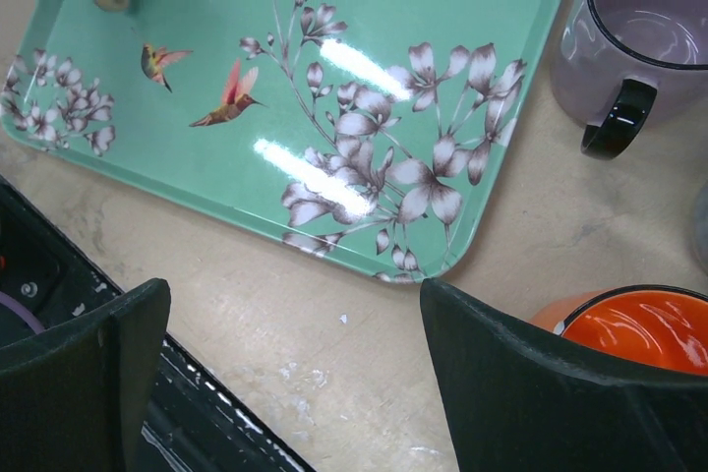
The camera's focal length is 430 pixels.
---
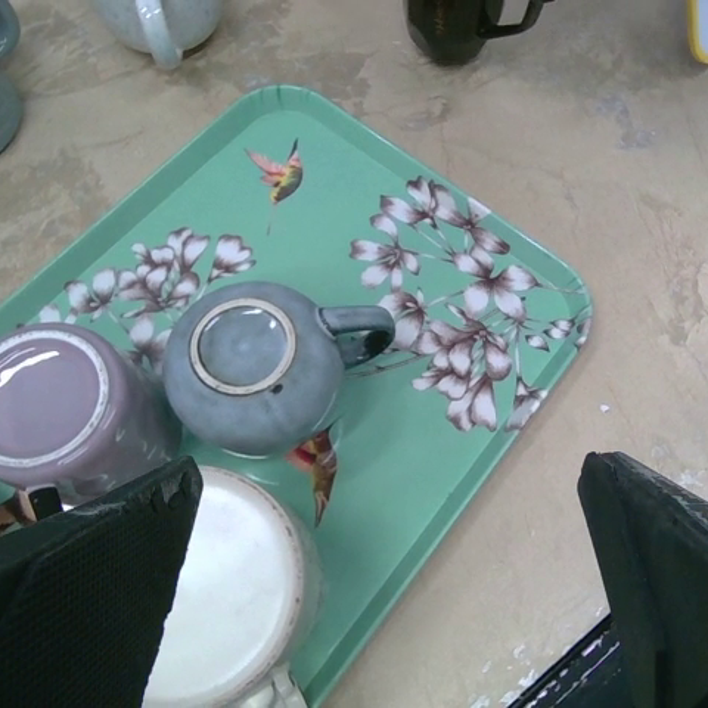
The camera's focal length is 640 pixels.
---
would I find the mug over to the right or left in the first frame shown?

right

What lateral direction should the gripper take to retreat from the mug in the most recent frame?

right

